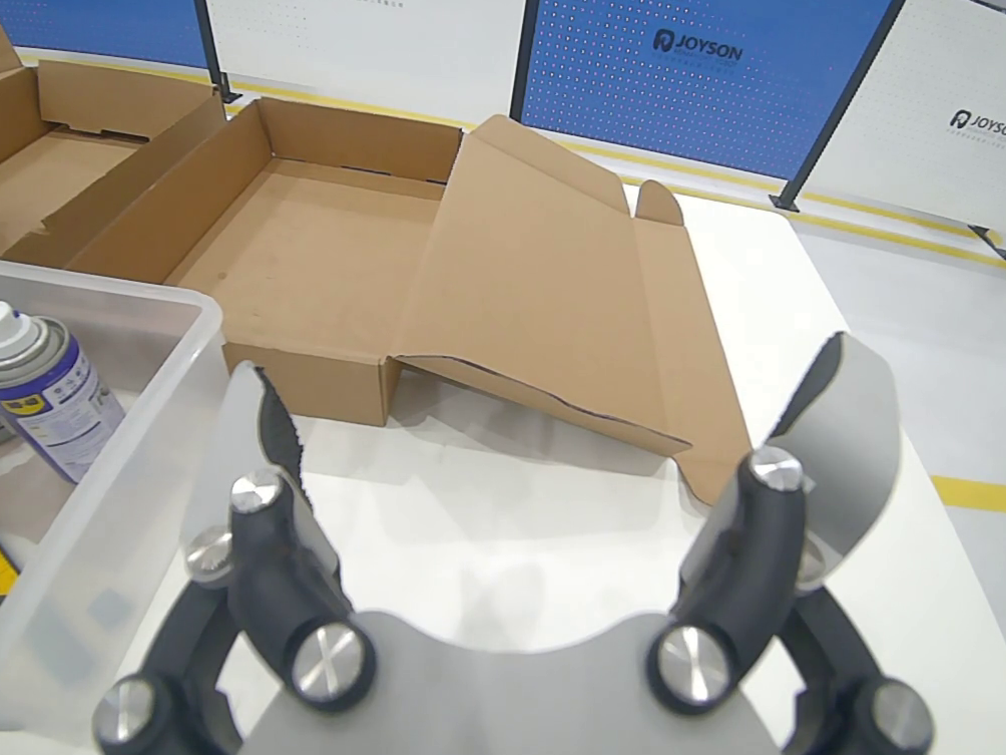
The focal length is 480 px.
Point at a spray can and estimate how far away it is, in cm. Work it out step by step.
Position in the image: (29, 366)
Edge pixels: (6, 416), (78, 344)
Size in pixels = √((78 - 6)² + (416 - 344)²) = 102 px
Real size ≈ 4.5 cm
Distance = focal length · real size / size in pixels = 480 · 4.5 / 102 = 21.2 cm
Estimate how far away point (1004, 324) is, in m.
2.022
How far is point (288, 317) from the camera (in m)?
0.367
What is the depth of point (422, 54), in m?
2.181
